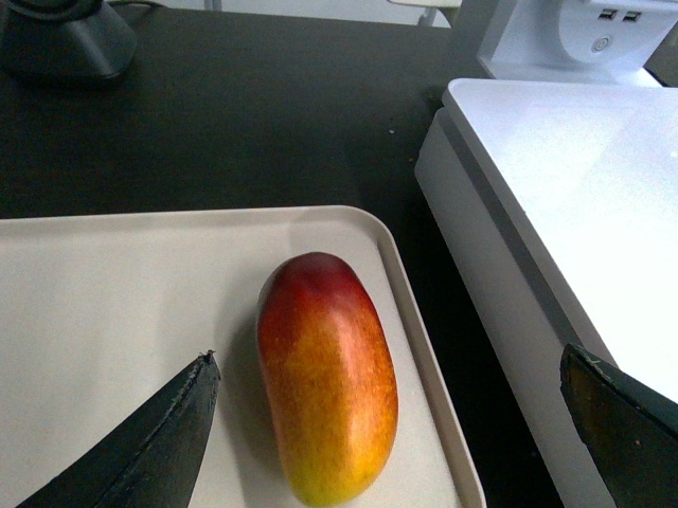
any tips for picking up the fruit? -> grip it gently around the middle so it doesn't bruise or slip.
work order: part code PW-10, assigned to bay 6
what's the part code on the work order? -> PW-10
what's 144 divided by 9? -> 16
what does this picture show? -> a gripper's two dark fingers reach toward a red and yellow oval fruit in a beige tray, with a black surface and a white box-like object nearby.
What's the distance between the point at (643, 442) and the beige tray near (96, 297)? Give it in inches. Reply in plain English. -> That's roughly 10.0 inches.
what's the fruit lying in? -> a beige tray
